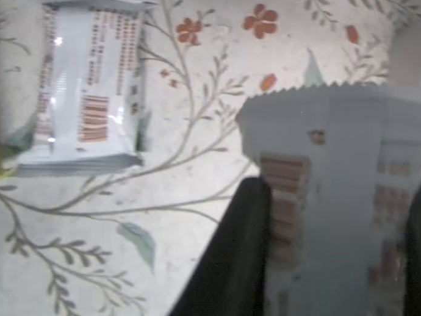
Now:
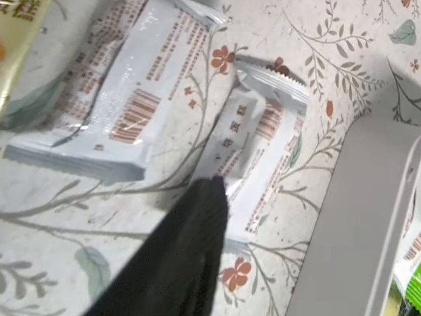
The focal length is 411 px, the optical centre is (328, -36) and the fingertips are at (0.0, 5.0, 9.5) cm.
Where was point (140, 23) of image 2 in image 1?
[57, 40]
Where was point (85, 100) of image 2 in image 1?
[45, 119]
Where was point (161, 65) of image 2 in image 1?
[97, 68]
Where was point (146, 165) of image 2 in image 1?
[141, 150]
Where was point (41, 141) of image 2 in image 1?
[38, 155]
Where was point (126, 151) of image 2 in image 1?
[108, 146]
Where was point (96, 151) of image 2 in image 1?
[82, 153]
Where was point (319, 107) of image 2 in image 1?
[336, 37]
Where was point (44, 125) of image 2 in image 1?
[30, 145]
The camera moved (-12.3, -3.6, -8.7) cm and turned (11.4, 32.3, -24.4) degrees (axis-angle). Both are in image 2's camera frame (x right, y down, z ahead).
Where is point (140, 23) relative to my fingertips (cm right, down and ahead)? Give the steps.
In image 1: (57, 40)
Lens distortion: small
With the camera's turn undone = (57, 40) rotated by (-11.4, -32.3, 24.4) degrees = (-668, -89)
Disparity in x = -668 - 140 = -808 px
Pixels from centre = -668 - 328 = -996 px
Depth = (focal length * move right - pixels from centre * move ahead) / disparity = (411 * (-12.3) - (-996) * (-8.7)) / (-808) = (-5055.3 - 8665.2) / (-808) = -13720.5 / (-808) = 17.0 cm
Right of the camera = (x - centre x) * depth / focal length = (140 - 328) * 17.0 / 411 = -7.8 cm
Down from the camera = (y - centre y) * depth / focal length = (23 - (-36)) * 17.0 / 411 = 2.4 cm
Offset = (right, down, depth) - fingertips = (-7.8, 2.4, 17.0) - (0.0, 5.0, 9.5) = (-7.8, -2.6, 7.5) cm
Between the fingers? no
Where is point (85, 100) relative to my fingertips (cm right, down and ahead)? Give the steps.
In image 1: (45, 119)
Lens distortion: small
With the camera's turn undone = (45, 119) rotated by (-11.4, -32.3, 24.4) degrees = (-939, 69)
Disparity in x = -939 - 85 = -1024 px
Pixels from centre = -939 - 328 = -1267 px
Depth = (focal length * move right - pixels from centre * move ahead) / disparity = (411 * (-12.3) - (-1267) * (-8.7)) / (-1024) = (-5055.3 - 11022.9) / (-1024) = -16078.2 / (-1024) = 15.7 cm
Right of the camera: about -9.3 cm
Down from the camera: about 4.9 cm
Offset = (right, down, depth) - fingertips = (-9.3, 4.9, 15.7) - (0.0, 5.0, 9.5) = (-9.3, -0.1, 6.2) cm
Between the fingers? no
